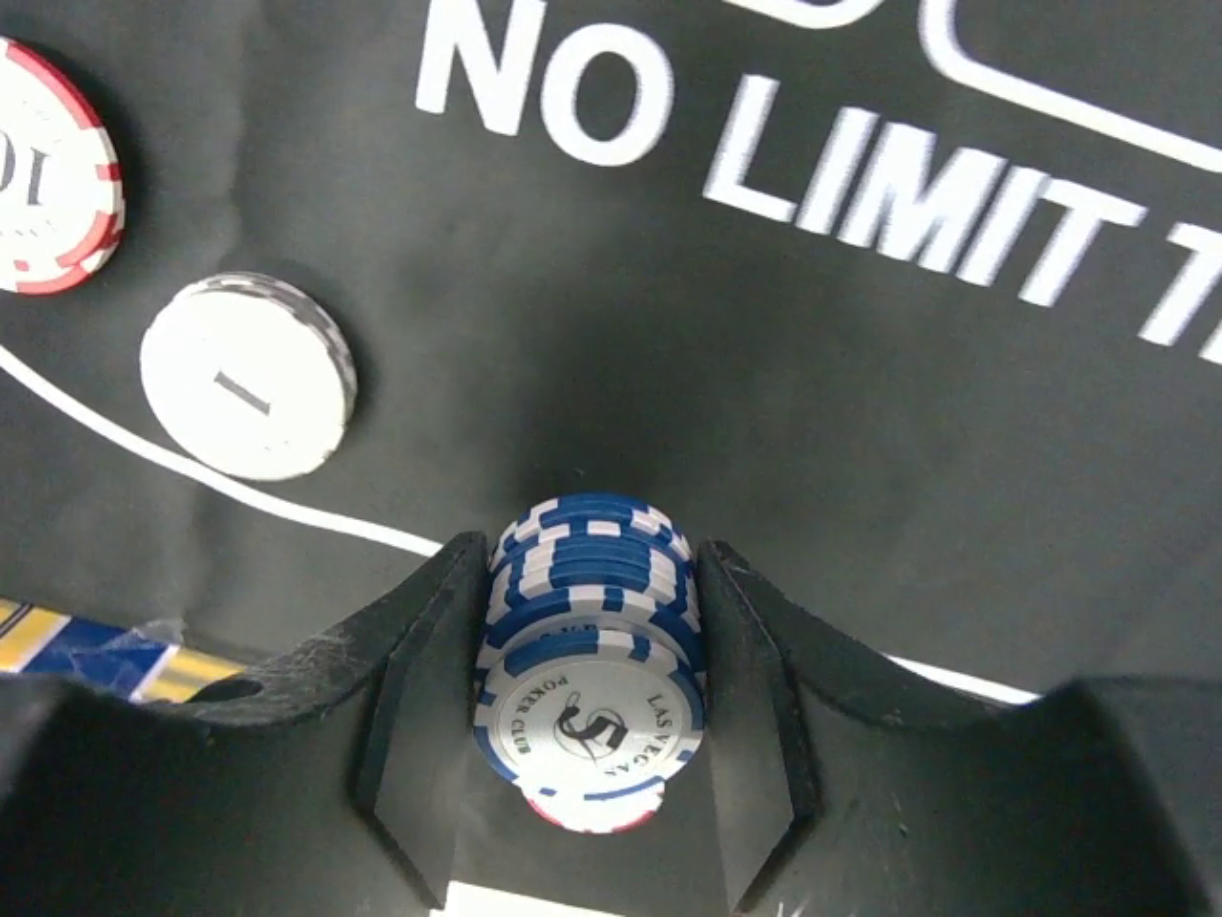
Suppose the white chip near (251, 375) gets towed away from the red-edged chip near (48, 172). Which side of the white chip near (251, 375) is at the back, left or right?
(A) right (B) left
(B)
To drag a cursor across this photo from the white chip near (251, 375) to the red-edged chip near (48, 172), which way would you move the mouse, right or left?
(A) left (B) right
(A)
